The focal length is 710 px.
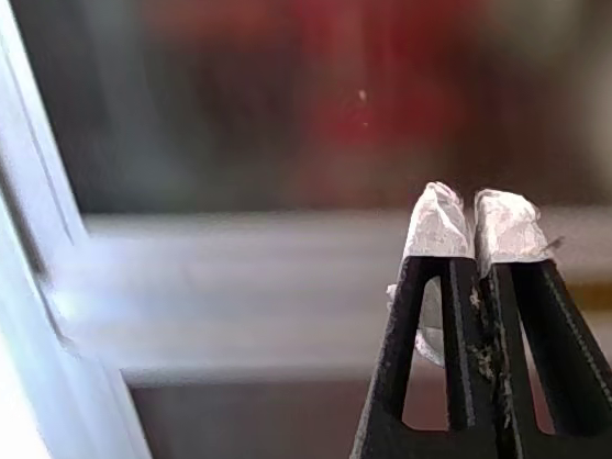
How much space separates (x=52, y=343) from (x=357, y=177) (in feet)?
0.72

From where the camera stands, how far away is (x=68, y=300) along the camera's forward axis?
0.44 metres

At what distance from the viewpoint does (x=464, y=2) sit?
1.069 ft

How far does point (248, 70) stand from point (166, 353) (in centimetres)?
18.7

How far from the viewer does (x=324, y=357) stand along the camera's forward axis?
17.07 inches

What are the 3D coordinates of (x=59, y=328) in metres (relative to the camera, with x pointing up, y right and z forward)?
(-0.060, -0.146, 0.449)

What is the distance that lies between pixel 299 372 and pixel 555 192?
192mm

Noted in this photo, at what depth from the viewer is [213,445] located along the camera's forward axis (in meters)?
0.49

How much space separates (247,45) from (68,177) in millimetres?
129

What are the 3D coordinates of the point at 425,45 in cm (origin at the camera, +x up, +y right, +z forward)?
(9.0, 5.9, 33.9)

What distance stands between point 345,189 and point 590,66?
0.471ft

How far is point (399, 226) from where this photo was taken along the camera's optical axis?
39.7cm

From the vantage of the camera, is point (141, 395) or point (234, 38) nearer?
point (234, 38)

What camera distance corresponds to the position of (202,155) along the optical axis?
0.39 m

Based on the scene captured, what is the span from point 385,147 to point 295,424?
0.671 ft

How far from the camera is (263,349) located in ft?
1.43

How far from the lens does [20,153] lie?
0.40 m

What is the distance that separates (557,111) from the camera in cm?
34.9

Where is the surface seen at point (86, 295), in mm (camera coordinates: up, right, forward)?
(-39, -127, 438)
